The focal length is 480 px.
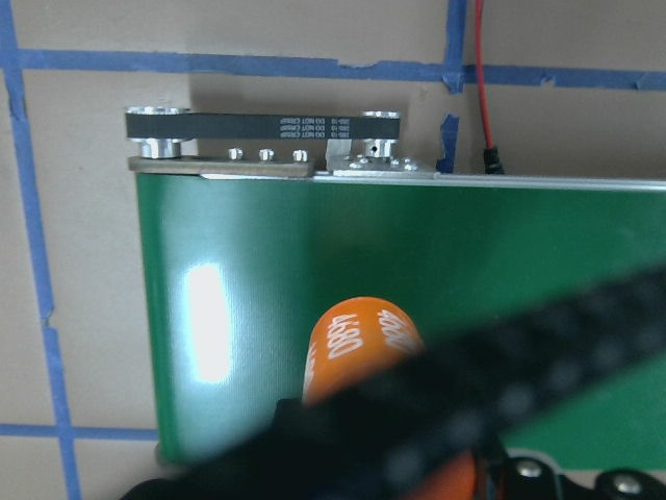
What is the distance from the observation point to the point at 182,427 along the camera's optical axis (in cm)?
24.3

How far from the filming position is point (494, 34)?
0.846 feet

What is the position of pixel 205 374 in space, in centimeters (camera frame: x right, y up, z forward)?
(-6.3, -6.0, 23.5)

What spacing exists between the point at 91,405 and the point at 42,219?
129 mm

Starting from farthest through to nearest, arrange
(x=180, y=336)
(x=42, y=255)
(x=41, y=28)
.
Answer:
1. (x=42, y=255)
2. (x=41, y=28)
3. (x=180, y=336)

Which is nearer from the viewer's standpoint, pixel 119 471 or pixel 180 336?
pixel 180 336

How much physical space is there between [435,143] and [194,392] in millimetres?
185

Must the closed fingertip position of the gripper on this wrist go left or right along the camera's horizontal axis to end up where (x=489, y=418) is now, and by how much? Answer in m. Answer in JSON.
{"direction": "right", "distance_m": 0.032}

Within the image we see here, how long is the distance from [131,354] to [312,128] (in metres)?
0.196

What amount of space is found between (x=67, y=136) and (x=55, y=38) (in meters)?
0.052

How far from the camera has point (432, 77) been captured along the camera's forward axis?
264mm

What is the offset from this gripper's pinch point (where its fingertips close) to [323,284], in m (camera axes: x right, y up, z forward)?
(-0.018, 0.042, 0.062)

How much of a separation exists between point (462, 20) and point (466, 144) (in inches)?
2.55

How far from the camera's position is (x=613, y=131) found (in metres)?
0.273

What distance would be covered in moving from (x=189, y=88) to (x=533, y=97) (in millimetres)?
189

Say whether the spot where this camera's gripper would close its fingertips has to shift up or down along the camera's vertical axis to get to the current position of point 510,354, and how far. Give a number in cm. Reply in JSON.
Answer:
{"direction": "up", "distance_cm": 2.4}

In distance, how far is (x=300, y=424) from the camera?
0.384 feet

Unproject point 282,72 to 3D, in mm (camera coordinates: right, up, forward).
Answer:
(-29, 98, 262)

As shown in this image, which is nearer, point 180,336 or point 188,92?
point 180,336

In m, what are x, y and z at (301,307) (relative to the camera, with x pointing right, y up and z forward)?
(-0.016, -0.026, 0.225)

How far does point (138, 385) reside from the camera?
0.319 meters

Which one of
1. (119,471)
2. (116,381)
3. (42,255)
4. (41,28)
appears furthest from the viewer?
(119,471)

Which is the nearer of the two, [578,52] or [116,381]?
[578,52]

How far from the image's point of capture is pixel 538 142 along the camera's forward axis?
27.5 centimetres

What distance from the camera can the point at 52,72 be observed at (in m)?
0.262

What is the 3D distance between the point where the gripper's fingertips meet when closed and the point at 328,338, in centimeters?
3.2

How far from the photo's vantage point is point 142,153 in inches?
8.25
